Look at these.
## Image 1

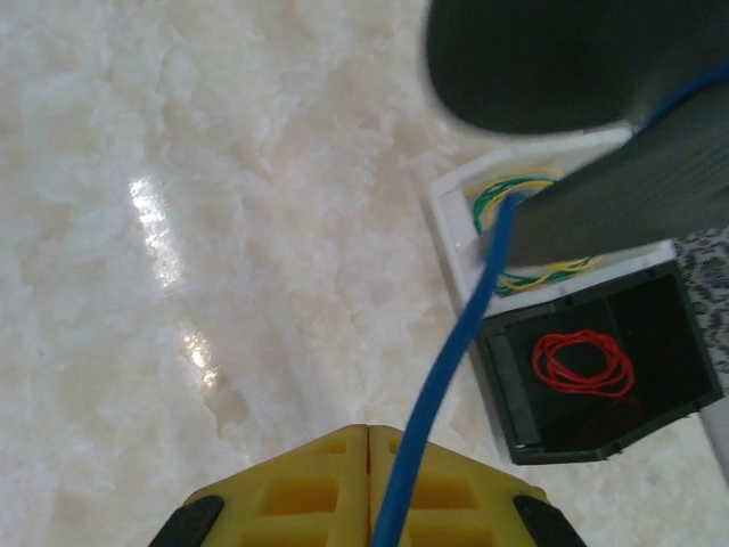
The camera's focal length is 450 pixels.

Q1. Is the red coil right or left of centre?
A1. right

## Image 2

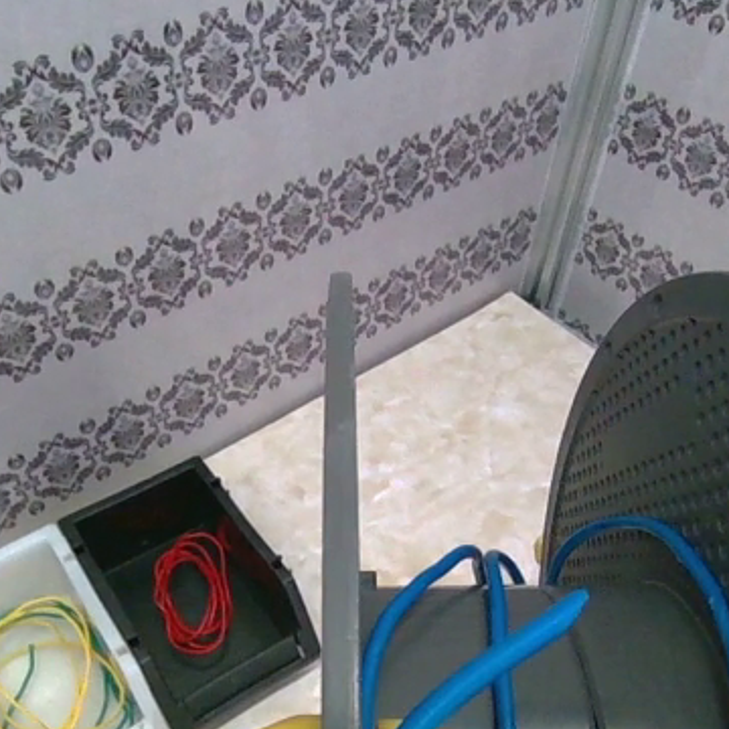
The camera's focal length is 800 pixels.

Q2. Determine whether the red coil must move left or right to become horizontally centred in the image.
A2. right

